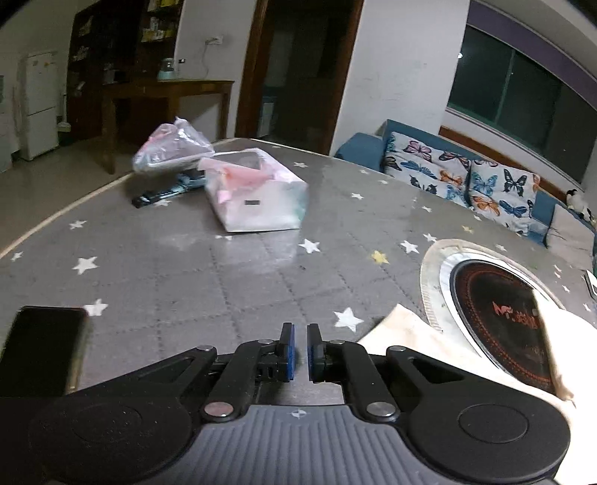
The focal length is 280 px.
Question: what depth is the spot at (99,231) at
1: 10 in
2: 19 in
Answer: 1

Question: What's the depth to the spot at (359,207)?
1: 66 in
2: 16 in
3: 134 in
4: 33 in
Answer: 2

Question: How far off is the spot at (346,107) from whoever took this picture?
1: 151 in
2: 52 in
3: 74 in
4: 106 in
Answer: 3

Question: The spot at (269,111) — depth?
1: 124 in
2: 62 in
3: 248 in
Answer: 1

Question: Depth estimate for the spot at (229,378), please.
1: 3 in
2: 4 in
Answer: 1

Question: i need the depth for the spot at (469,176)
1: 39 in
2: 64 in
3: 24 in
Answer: 2

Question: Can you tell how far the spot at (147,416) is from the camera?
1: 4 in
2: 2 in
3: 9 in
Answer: 2

